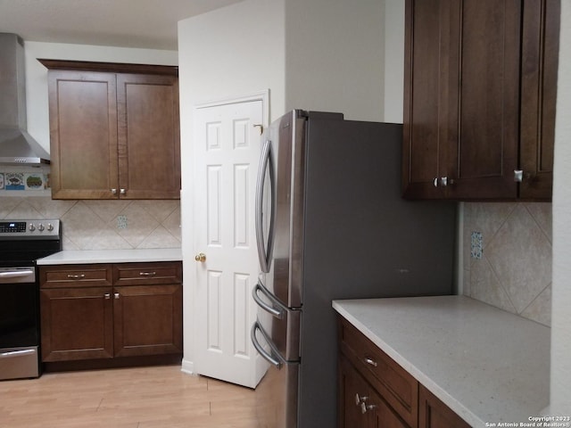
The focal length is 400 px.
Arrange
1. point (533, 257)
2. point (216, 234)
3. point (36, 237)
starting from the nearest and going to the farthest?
point (533, 257), point (216, 234), point (36, 237)

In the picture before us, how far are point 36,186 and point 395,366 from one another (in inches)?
135

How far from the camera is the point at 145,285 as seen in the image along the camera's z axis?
3104 mm

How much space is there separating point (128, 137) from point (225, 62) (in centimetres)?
106

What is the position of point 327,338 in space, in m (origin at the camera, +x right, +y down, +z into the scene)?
(0.18, 0.53, 1.70)

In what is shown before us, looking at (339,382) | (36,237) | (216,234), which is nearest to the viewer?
(339,382)

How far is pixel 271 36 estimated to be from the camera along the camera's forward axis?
255 centimetres

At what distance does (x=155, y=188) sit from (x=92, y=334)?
4.03 ft

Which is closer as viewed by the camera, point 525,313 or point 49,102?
point 525,313

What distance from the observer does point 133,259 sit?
121 inches

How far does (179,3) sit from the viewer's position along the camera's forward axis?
2721mm

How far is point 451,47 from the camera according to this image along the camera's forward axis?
4.50 ft

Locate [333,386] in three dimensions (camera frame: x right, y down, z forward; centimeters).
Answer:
(20, 74, 170)

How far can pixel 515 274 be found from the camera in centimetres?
149

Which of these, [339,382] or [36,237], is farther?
[36,237]

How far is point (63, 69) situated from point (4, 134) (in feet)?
2.30

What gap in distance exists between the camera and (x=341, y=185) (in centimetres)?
172

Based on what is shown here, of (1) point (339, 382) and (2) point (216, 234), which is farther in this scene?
(2) point (216, 234)

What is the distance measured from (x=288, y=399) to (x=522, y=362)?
95 cm

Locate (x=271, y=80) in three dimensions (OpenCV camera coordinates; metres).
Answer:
(-0.09, -0.86, 2.57)

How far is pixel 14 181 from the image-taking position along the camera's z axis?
3.41 m

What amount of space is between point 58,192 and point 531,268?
324cm

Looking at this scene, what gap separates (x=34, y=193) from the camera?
3445 mm
